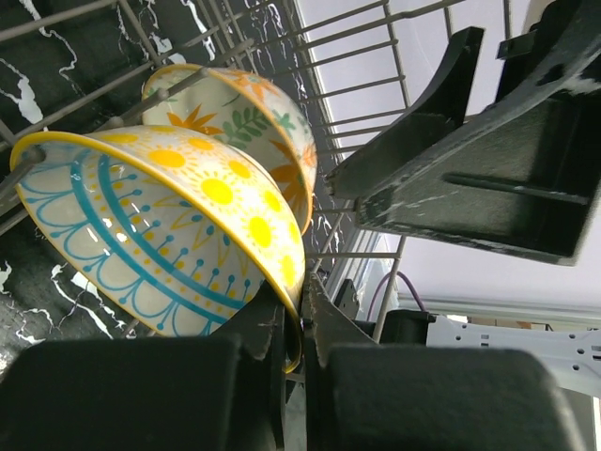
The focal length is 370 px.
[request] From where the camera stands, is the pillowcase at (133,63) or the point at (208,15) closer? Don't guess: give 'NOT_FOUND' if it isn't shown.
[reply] NOT_FOUND
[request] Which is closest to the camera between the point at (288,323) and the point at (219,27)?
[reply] The point at (288,323)
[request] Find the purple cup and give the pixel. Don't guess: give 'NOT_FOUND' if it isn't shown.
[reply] NOT_FOUND
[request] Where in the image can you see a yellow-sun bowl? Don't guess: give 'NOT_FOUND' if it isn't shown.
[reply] (161,226)
